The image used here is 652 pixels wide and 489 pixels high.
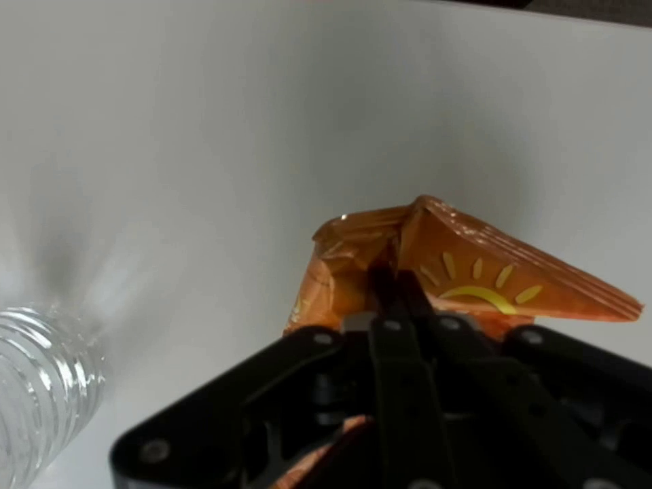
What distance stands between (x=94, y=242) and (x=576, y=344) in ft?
0.635

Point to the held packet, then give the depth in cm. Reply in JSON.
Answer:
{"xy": [467, 268], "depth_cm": 16.3}

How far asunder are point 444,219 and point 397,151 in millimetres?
73

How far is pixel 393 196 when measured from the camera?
0.229 metres

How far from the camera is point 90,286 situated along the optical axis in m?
0.222

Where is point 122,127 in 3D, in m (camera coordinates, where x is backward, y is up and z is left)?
(-0.217, 0.052, 0.090)

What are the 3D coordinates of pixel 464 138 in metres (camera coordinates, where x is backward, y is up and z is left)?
(-0.229, 0.048, -0.062)

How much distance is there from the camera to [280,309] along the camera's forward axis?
0.229 m

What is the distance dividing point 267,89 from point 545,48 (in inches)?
4.92

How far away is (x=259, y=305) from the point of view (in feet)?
0.749

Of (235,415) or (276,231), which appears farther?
(276,231)

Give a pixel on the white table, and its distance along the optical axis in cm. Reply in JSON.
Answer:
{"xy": [205, 135], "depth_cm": 22.0}

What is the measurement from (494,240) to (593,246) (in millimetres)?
102

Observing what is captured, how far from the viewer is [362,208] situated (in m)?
0.228

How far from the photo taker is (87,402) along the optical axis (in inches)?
8.01

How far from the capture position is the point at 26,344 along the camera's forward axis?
17.4cm

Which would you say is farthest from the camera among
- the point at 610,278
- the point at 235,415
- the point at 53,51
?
the point at 610,278

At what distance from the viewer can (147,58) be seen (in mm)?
216

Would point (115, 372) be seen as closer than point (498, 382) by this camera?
No
